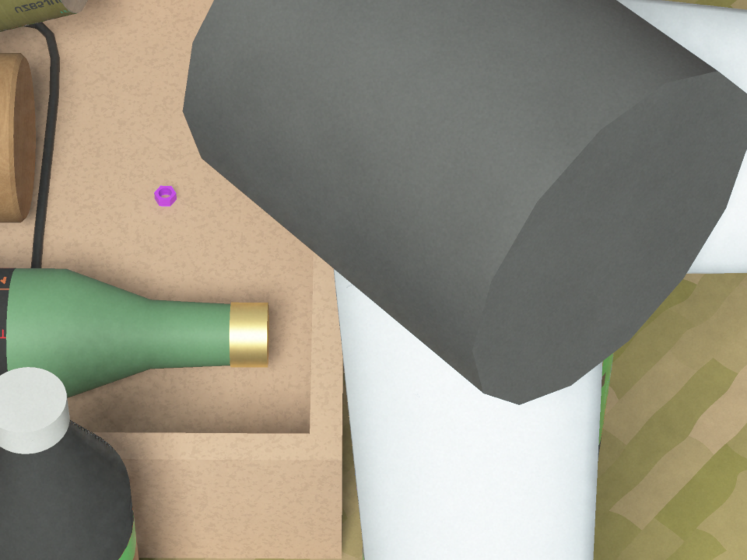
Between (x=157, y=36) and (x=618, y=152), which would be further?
(x=157, y=36)

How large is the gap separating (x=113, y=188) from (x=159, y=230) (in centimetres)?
3.7

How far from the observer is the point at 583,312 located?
0.52m

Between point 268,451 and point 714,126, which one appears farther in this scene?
point 268,451

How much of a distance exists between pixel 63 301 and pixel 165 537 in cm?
11.6

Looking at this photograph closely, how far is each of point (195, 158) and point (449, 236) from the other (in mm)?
725

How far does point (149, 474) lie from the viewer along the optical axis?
100.1 centimetres

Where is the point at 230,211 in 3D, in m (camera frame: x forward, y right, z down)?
(1.180, -0.072, -0.034)

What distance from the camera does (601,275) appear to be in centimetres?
51.9

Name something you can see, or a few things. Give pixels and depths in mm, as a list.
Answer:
- nut (164, 192): 1185 mm

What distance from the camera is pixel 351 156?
50.2 cm

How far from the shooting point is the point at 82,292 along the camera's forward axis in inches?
42.00

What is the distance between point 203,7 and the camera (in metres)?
1.27

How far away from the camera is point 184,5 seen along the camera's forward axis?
1.28m

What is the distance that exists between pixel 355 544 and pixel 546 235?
1.918 ft

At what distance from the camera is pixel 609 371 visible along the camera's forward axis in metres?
1.00

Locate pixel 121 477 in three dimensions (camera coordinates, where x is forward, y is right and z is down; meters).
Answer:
(0.905, -0.097, 0.076)

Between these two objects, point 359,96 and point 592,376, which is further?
point 592,376
